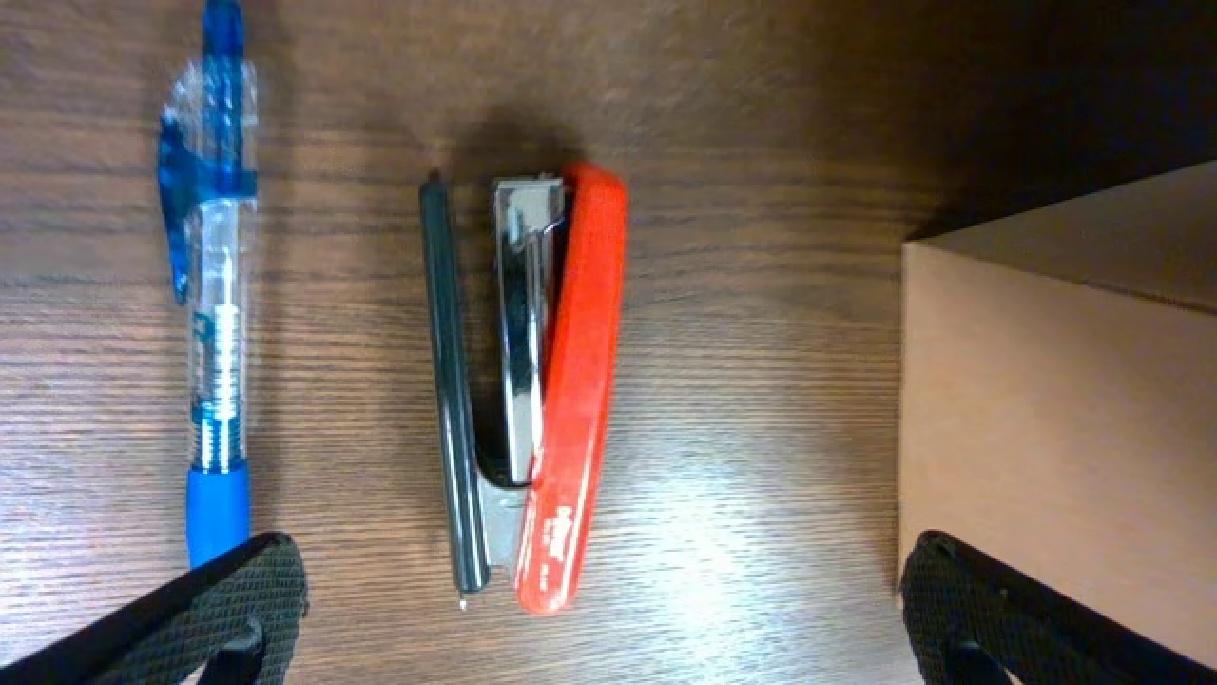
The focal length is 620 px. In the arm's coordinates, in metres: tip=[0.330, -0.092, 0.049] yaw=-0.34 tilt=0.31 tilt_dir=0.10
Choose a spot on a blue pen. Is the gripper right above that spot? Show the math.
Blue pen: pixel (210, 120)
Spot straight below the gripper: (552, 439)
Offset right in the image ≈ -0.059 m
Offset up in the image ≈ 0.065 m
Image right, in the arm's axes = (cos(yaw), sin(yaw)) = (cos(-0.34), sin(-0.34)) = (0.943, -0.333)
Image up, in the arm's axes = (-sin(yaw), cos(yaw)) = (0.333, 0.943)
Move = offset right × image right + offset up × image up = -0.059 × (0.943, -0.333) + 0.065 × (0.333, 0.943) = (-0.034, 0.081) m
New position = tip + move = (0.330, -0.092) + (-0.034, 0.081) = (0.296, -0.011) m
Length of the move = √((-0.034)² + 0.081²) = 0.088 m
Lined up (within 0.02 m)? 0.088 ≥ 0.02, so no
